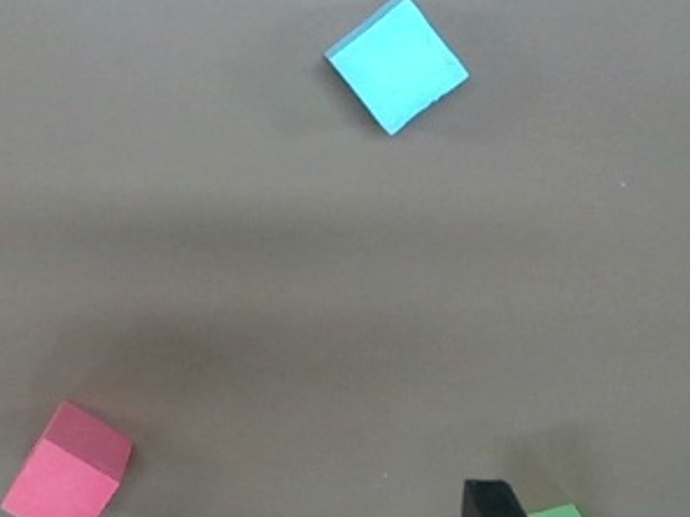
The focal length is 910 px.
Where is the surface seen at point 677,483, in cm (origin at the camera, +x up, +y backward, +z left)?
(-16.0, -69.6, -23.7)

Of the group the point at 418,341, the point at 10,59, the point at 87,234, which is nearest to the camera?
the point at 10,59

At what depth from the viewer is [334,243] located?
0.62 metres

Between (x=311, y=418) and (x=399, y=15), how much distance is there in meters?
0.29

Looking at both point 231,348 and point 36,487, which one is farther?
point 231,348

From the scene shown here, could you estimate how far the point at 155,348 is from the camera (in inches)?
24.97

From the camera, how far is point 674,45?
60.8cm

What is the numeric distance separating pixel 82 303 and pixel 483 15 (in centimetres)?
33.5

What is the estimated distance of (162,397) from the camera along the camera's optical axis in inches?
25.38

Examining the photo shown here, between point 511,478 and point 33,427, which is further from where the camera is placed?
point 511,478

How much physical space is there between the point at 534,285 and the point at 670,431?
150 millimetres

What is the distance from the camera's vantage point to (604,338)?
66.1 centimetres

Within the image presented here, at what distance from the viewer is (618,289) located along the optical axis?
65.2cm

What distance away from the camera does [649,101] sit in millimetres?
617

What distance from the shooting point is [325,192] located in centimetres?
61.4

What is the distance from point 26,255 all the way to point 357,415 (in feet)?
0.85

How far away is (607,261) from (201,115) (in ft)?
0.97

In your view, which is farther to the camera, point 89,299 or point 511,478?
point 511,478

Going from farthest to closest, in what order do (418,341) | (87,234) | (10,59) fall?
(418,341) > (87,234) > (10,59)

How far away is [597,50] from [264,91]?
22.2 centimetres

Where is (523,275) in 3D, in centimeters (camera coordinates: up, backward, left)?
(-1.1, -64.3, -12.1)

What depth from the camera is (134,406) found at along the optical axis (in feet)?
2.12

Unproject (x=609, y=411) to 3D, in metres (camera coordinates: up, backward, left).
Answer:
(-0.106, -0.676, -0.186)
